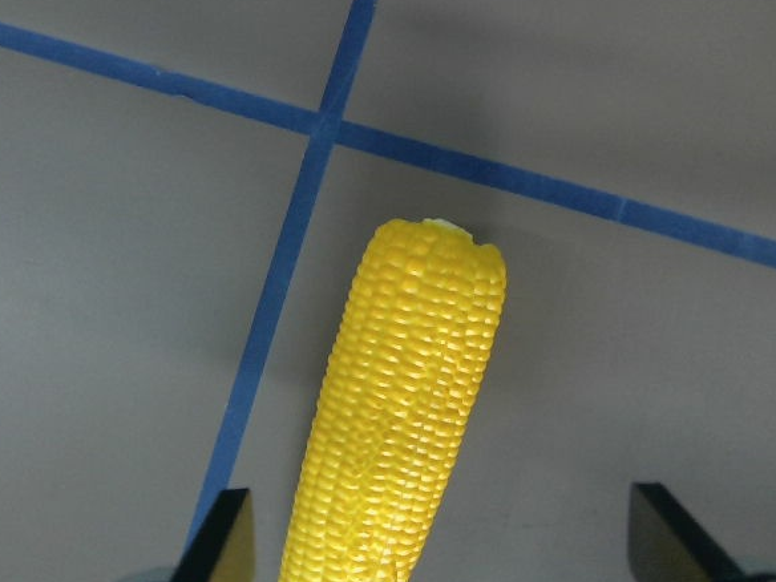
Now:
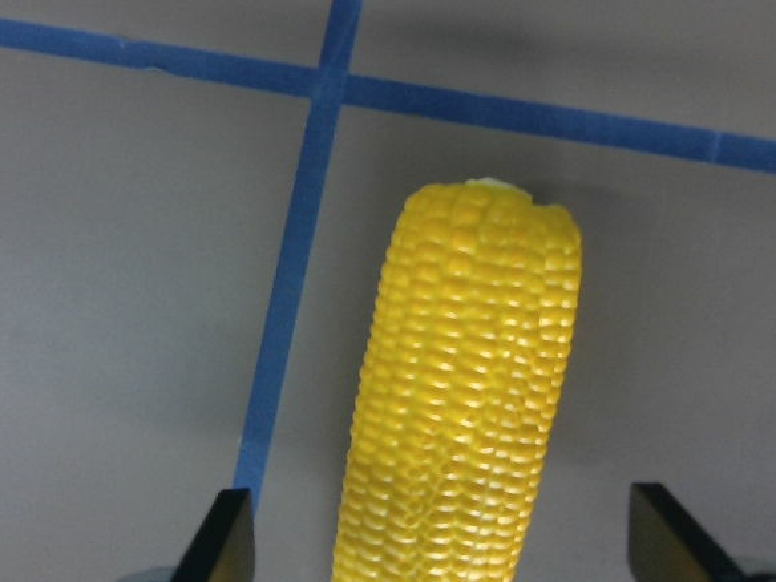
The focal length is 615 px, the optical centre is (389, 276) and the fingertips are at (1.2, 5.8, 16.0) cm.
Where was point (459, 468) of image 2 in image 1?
[396, 436]
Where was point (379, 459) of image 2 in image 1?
[336, 424]
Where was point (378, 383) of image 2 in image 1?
[341, 367]
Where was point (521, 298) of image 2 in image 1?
[453, 313]
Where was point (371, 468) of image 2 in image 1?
[330, 431]
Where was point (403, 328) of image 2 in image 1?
[364, 328]
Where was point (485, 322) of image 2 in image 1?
[425, 328]
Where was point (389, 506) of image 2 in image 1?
[341, 461]
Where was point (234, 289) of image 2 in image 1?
[233, 282]
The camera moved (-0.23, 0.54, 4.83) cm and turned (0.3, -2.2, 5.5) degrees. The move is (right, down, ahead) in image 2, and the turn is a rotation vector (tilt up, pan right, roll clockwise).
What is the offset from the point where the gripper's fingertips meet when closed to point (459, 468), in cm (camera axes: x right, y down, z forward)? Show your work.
Match in image 1: (396, 436)
Lens distortion: small
Without the rotation = (396, 436) rotated by (-0.3, 2.2, -5.5) degrees = (435, 437)
Shift in y = 437 - 468 = -31 px
Pixels from centre = 437 - 276 = 161 px
Depth = (focal length * move down - pixels from centre * move ahead) / shift = (615 * 0.54 - 161 * 4.83) / (-31) = (332.1 - 777.63) / (-31) = -445.53 / (-31) = 14.4 cm
Right of the camera = (x - centre x) * depth / focal length = (459 - 389) * 14.4 / 615 = 1.6 cm
Down from the camera = (y - centre y) * depth / focal length = (468 - 276) * 14.4 / 615 = 4.5 cm
Offset = (right, down, depth) - fingertips = (1.6, 4.5, 14.4) - (1.2, 5.8, 16.0) = (0.4, -1.3, -1.6) cm
Between the fingers? maybe
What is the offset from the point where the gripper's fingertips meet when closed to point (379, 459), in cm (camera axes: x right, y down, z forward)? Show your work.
Match in image 1: (336, 424)
Lens distortion: small
Without the rotation = (336, 424) rotated by (-0.3, 2.2, -5.5) degrees = (374, 430)
Shift in y = 430 - 459 = -29 px
Pixels from centre = 430 - 276 = 154 px
Depth = (focal length * move down - pixels from centre * move ahead) / shift = (615 * 0.54 - 154 * 4.83) / (-29) = (332.1 - 743.82) / (-29) = -411.72 / (-29) = 14.2 cm
Right of the camera = (x - centre x) * depth / focal length = (379 - 389) * 14.2 / 615 = -0.2 cm
Down from the camera = (y - centre y) * depth / focal length = (459 - 276) * 14.2 / 615 = 4.2 cm
Offset = (right, down, depth) - fingertips = (-0.2, 4.2, 14.2) - (1.2, 5.8, 16.0) = (-1.4, -1.6, -1.8) cm
Between the fingers? no
